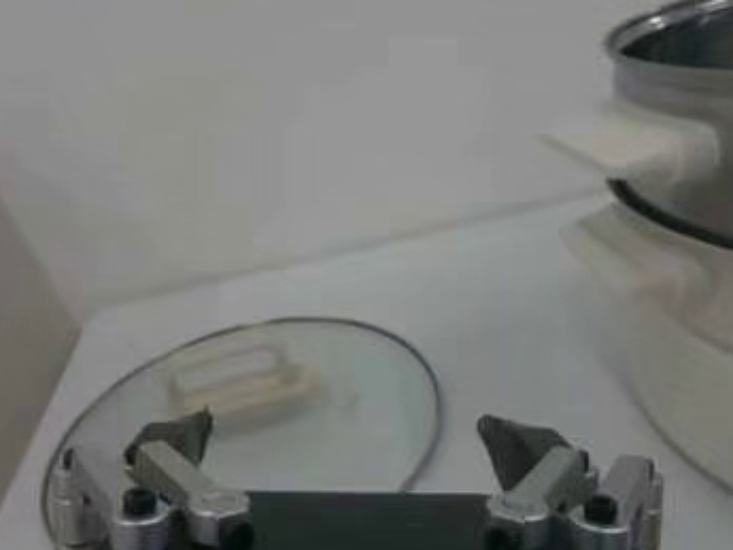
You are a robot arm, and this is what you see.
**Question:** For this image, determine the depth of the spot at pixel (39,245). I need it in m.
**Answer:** 0.683

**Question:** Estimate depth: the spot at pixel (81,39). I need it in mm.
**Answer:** 610

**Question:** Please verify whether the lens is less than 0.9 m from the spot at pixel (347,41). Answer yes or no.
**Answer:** yes

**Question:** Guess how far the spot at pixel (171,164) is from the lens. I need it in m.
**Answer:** 0.668

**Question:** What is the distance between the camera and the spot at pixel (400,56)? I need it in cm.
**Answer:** 65.6

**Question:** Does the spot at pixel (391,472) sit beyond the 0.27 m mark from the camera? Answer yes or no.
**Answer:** yes

